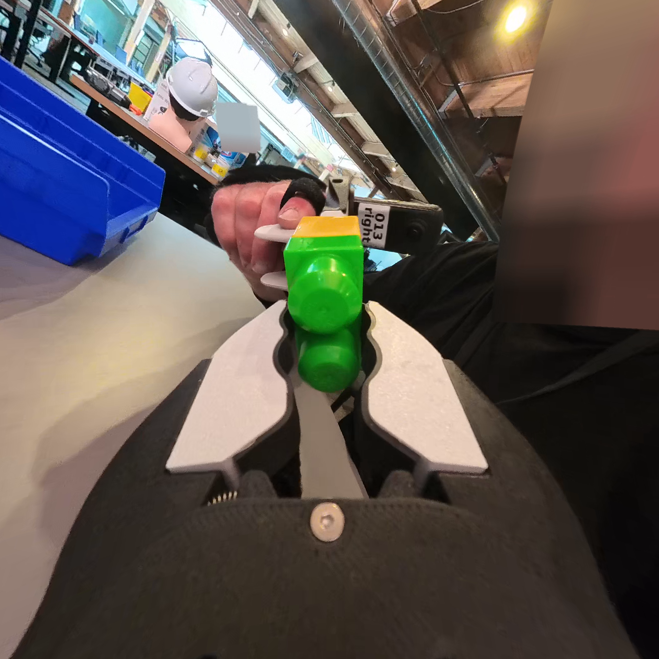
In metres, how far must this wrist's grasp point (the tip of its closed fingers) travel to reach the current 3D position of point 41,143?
0.280

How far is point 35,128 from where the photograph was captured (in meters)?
0.359

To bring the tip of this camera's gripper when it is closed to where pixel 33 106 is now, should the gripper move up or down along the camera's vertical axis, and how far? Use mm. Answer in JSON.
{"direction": "up", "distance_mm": 271}

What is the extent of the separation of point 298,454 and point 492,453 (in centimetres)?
25.4

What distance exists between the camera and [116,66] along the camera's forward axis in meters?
4.364

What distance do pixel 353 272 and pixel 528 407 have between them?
28.5 cm

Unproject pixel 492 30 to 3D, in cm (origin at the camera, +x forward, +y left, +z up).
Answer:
(274.0, -161.7, 296.4)

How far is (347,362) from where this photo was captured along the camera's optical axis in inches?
4.29

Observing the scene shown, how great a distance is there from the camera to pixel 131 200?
0.418 meters

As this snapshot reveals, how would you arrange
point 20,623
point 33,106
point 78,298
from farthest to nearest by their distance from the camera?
1. point 33,106
2. point 78,298
3. point 20,623

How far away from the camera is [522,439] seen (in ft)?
0.220

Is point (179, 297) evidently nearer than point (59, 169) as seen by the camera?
No

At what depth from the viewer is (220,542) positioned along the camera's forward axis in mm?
46

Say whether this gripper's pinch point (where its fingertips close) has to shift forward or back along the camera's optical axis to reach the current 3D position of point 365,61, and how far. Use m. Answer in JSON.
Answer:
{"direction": "forward", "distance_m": 3.241}

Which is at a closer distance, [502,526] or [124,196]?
[502,526]

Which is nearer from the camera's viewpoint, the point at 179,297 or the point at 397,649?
the point at 397,649

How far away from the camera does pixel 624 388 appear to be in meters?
0.256

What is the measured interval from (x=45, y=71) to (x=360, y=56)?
4580 millimetres

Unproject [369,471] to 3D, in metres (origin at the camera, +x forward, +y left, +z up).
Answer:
(0.323, -0.046, -0.166)

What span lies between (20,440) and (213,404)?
167 mm

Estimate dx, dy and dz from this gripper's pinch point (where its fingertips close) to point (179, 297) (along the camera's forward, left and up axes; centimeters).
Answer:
(22.9, 20.2, 3.3)

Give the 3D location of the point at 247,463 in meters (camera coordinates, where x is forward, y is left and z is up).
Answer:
(0.064, 0.019, -0.031)

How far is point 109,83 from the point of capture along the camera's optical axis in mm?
1171

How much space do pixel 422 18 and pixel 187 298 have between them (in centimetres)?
370.7

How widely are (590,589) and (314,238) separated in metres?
0.117

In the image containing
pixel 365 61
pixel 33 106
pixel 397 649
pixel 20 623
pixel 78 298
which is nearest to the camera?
pixel 397 649

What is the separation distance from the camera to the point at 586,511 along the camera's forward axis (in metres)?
0.232
